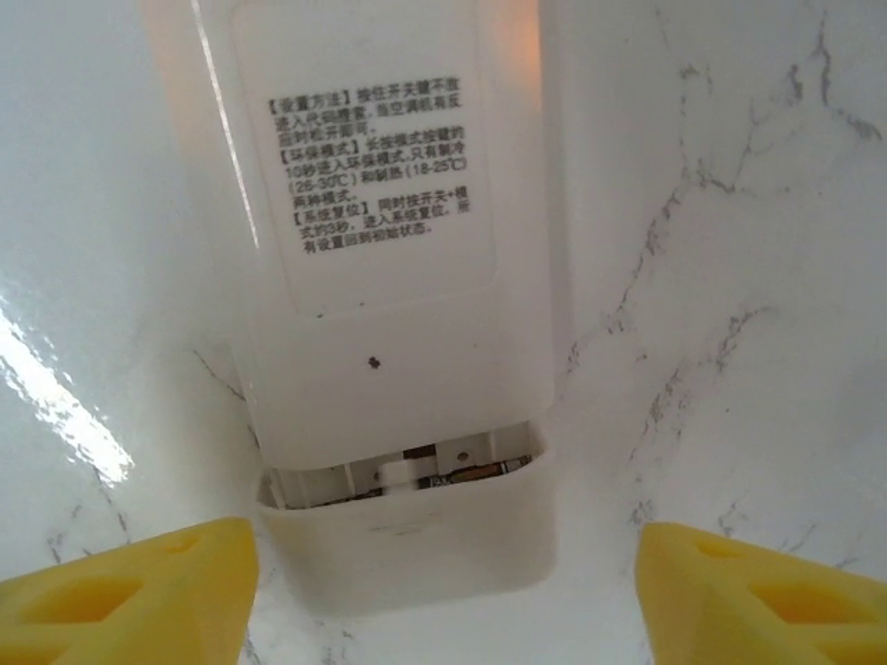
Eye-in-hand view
Question: Horizontally, is the printed label at (374,166) to the left or right of the gripper in the frame?
Answer: left

Question: Estimate from the photo: is the remote control at (402,277) more than 2 cm from the gripper's fingertips in a straight line? (Y/N)
Answer: Y

Question: To get the printed label at (374,166) to the remote control at (402,277), which way does it have to go in the frame: down or up?
Answer: down

